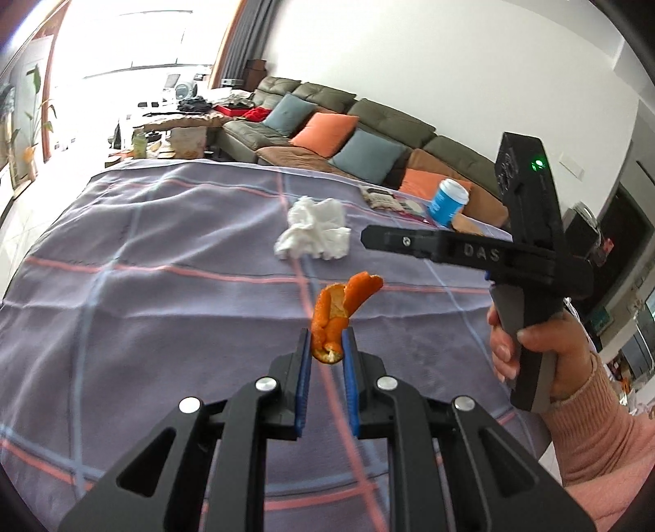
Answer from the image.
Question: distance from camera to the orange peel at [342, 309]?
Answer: 0.140 m

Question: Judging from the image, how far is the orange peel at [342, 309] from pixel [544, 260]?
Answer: 0.123 m

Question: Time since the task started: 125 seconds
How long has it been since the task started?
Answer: 125 seconds

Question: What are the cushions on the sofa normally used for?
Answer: They are used to make sitting or leaning on the sofa more comfortable.

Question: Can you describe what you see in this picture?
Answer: Your gripper is at a piece of orange peel above a cloth-covered table with a crumpled white tissue on it, while a person's hand holds a black device at the right and a sofa with cushions stands behind.

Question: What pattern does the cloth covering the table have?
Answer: Plaid

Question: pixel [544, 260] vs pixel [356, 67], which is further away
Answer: Pixel [356, 67]

